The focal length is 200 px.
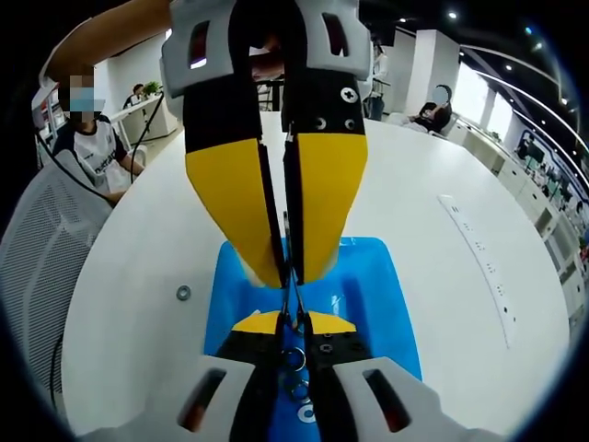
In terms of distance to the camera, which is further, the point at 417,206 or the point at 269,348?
the point at 417,206

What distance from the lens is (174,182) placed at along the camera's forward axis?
0.884 ft

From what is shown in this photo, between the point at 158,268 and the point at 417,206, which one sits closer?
the point at 158,268

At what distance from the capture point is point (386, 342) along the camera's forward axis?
10.8 cm

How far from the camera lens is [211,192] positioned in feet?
0.160

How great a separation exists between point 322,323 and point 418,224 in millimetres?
217

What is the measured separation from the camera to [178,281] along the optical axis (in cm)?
15.8

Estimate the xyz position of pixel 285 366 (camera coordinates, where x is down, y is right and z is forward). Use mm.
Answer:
(104, -8, 116)

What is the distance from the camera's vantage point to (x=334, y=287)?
16.4 centimetres

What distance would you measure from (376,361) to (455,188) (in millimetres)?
432

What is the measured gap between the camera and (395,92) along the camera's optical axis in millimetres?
3013

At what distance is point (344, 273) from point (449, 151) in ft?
2.276

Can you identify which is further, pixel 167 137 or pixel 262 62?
pixel 167 137

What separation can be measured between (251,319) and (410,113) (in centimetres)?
436.2

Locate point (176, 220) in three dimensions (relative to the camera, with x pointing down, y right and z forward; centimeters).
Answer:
(-0.6, -15.3, 21.3)

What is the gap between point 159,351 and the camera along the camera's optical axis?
0.108 metres

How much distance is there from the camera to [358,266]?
155 millimetres
